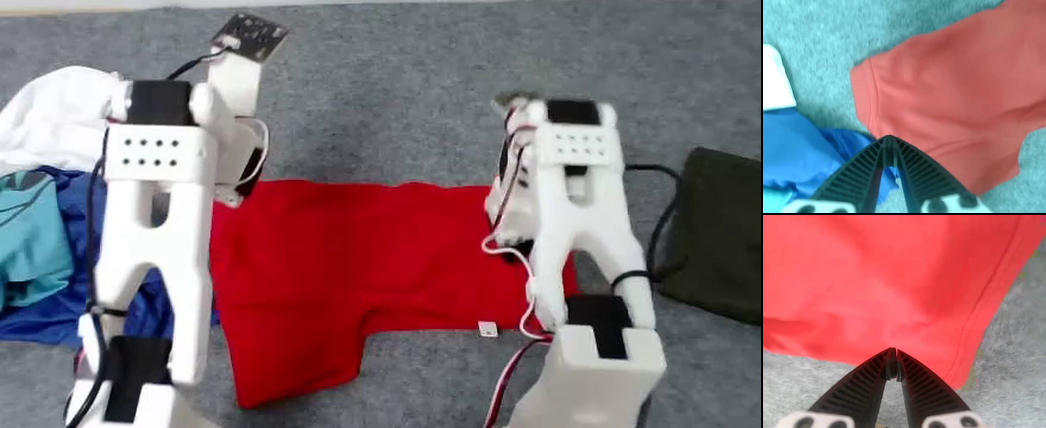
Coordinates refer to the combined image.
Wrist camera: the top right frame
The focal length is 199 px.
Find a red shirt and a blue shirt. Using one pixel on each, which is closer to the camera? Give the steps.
Red shirt: pixel (953, 89), depth: about 22.4 cm
Blue shirt: pixel (794, 151), depth: about 19.0 cm
Depths: 19.0 < 22.4
Answer: blue shirt
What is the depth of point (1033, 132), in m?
0.23
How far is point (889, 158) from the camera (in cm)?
11.9
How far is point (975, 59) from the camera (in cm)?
21.6
